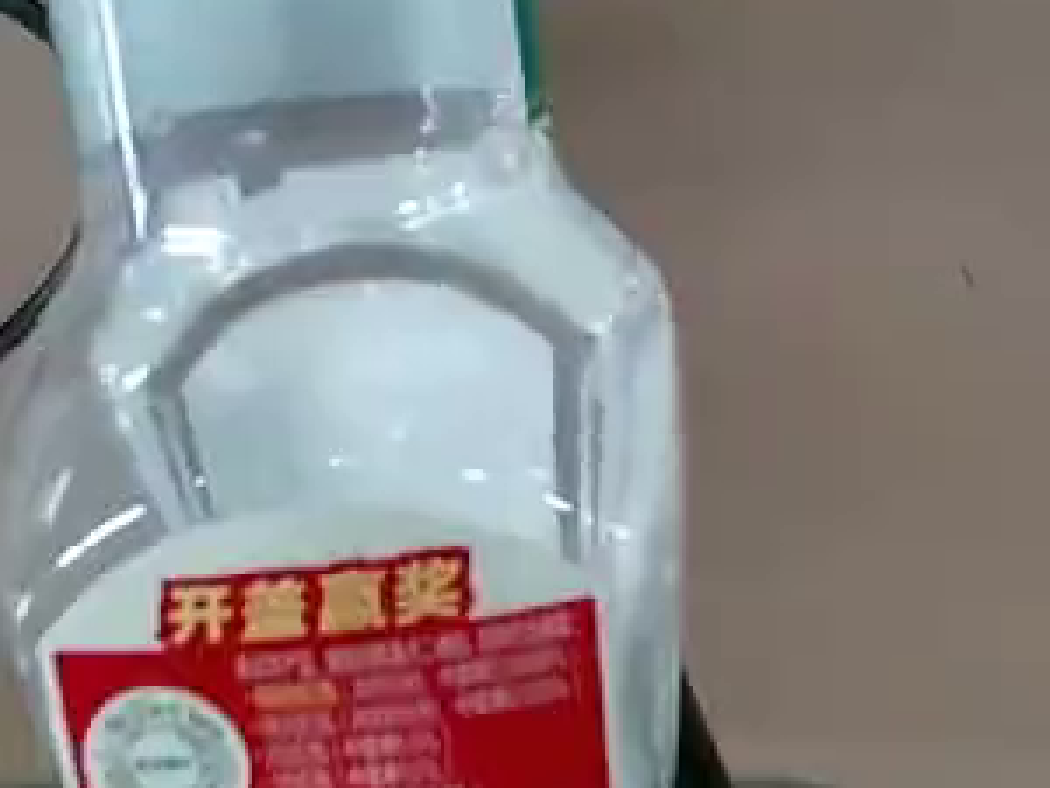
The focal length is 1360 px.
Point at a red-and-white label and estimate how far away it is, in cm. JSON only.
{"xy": [337, 768], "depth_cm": 10.2}
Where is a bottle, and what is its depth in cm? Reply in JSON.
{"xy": [344, 506], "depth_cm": 10.0}
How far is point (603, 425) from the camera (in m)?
0.107
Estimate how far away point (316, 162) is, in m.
0.105
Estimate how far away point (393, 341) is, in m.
0.103
